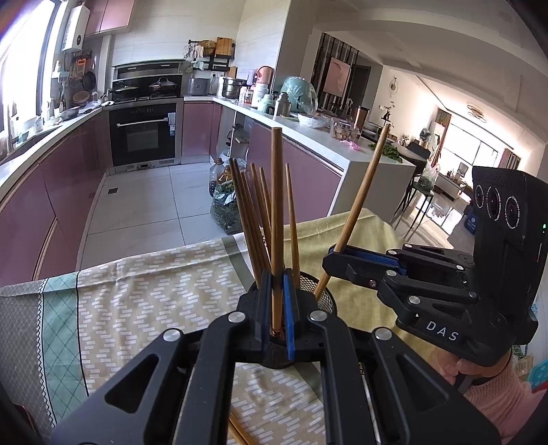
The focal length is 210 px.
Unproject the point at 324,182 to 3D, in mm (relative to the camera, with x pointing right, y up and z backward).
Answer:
(191, 155, -803)

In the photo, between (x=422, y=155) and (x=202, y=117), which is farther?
(x=422, y=155)

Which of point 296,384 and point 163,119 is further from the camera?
point 163,119

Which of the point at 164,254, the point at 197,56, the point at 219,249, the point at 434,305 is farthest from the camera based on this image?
the point at 197,56

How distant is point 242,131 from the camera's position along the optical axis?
5.156 ft

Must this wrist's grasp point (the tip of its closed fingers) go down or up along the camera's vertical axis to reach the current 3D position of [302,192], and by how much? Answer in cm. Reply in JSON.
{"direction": "up", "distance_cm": 16.6}

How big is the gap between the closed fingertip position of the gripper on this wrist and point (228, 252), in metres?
0.234

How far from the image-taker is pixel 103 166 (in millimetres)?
1657

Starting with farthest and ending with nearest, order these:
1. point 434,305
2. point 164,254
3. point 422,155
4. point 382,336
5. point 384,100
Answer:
1. point 384,100
2. point 422,155
3. point 164,254
4. point 434,305
5. point 382,336

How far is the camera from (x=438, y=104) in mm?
4428

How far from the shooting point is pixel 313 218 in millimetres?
900

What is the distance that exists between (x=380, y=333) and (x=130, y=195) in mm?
2082

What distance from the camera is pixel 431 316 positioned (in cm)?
7.4

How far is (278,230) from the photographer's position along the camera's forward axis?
0.123 meters

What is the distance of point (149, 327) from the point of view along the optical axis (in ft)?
0.703

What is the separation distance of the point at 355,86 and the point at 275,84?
2898 millimetres

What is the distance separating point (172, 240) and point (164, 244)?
61mm

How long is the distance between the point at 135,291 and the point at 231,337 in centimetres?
26.6

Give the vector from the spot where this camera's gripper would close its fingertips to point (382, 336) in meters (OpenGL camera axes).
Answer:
(0.040, -0.008, 0.068)

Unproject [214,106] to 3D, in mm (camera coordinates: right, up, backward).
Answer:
(-661, 1235, -1959)

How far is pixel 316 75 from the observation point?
286.7 cm

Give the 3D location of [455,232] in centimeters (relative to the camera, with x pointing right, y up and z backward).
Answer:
(323.7, -19.9, -277.3)

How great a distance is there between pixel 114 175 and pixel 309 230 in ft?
7.773

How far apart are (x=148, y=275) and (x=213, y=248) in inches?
4.74

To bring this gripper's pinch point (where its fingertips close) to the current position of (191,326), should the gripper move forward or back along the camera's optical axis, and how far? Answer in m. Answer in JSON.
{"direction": "forward", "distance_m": 0.106}

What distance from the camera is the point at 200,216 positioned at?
157.3 centimetres
